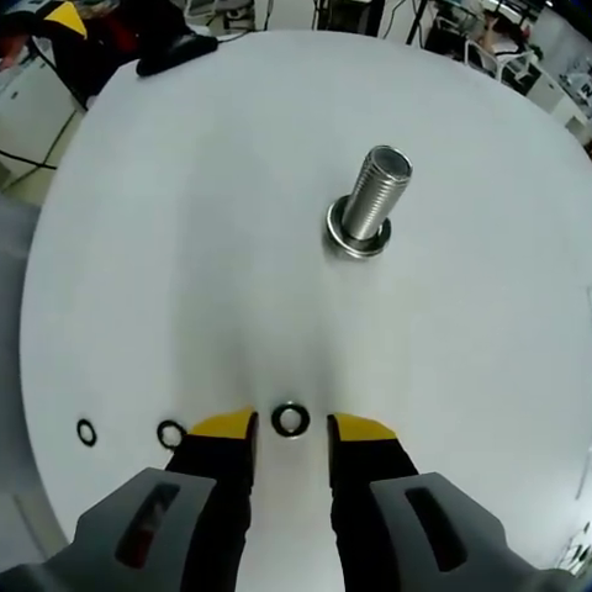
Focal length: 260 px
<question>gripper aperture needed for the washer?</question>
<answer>1.9 centimeters</answer>
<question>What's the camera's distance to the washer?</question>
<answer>12.4 centimeters</answer>
